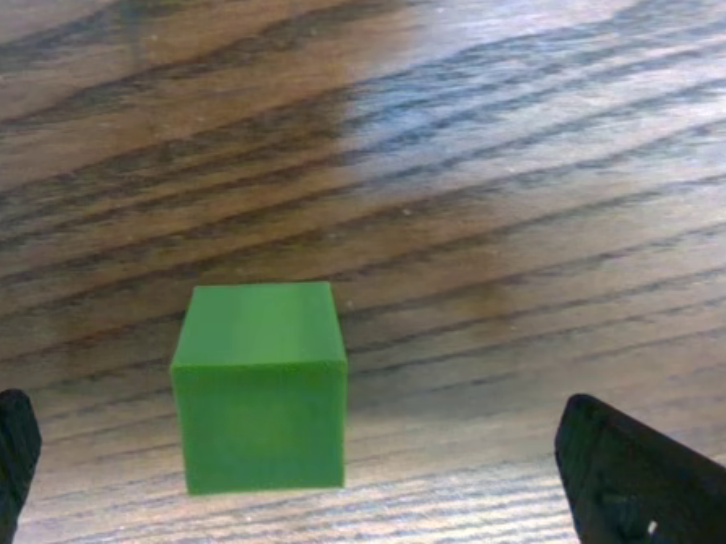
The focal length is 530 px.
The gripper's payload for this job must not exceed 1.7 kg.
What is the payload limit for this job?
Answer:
1.7 kg.
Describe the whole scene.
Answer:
A single green block rests on a brown wooden surface with dark, wavy grain lines. Light reflects off the wood toward the upper right, and dark gripper tips show at the lower left and lower right edges.
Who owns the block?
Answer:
The photo can't tell me that.
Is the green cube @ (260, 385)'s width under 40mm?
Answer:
Yep.
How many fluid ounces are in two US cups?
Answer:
Two US cups hold 16 US fluid ounces.
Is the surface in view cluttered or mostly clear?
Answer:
The surface is mostly clear.
